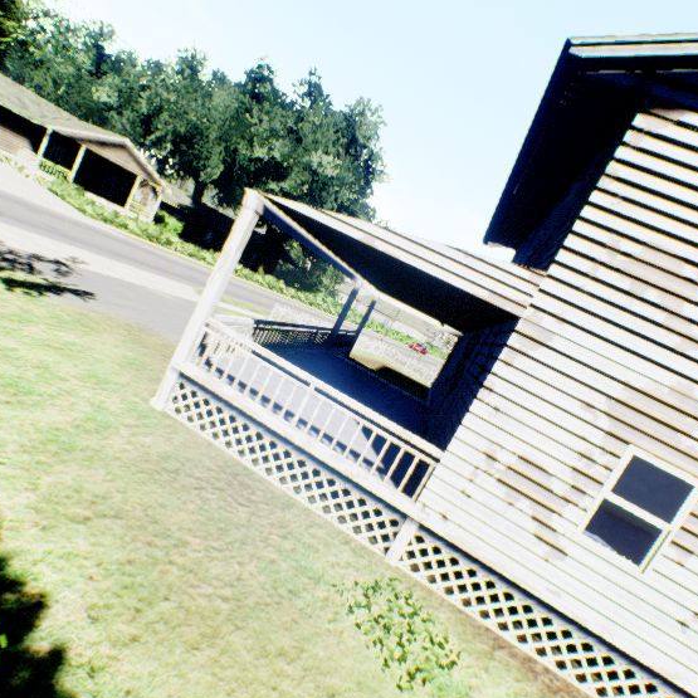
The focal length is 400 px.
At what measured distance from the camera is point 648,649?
5.92 m

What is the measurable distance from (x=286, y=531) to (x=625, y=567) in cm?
487

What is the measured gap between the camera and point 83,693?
3017 millimetres

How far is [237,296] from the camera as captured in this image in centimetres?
2728

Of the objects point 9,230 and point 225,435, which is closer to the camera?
point 225,435

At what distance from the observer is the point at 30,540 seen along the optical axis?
12.8ft

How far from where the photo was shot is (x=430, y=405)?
15.8 metres

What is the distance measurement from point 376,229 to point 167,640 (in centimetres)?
588

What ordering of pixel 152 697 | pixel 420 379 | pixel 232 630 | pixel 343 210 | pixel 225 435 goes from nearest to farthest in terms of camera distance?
pixel 152 697 → pixel 232 630 → pixel 225 435 → pixel 420 379 → pixel 343 210

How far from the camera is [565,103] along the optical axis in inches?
262

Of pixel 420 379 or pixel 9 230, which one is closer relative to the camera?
pixel 9 230

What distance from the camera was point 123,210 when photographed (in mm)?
36198

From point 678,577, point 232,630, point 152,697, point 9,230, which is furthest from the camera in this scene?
point 9,230

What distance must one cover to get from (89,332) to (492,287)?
8851mm

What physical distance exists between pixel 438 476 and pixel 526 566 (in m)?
1.78

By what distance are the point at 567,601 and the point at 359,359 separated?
21.8m

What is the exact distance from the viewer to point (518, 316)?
618cm

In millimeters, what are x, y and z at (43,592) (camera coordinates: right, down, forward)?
(-2712, 2155, 3508)

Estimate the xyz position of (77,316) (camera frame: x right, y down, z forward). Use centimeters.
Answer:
(-682, -83, 979)

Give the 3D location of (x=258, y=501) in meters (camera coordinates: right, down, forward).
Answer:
(-1.46, 2.42, 6.43)

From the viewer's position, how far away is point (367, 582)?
5930mm

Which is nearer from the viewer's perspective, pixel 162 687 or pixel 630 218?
pixel 162 687

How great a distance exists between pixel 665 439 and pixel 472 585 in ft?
13.1
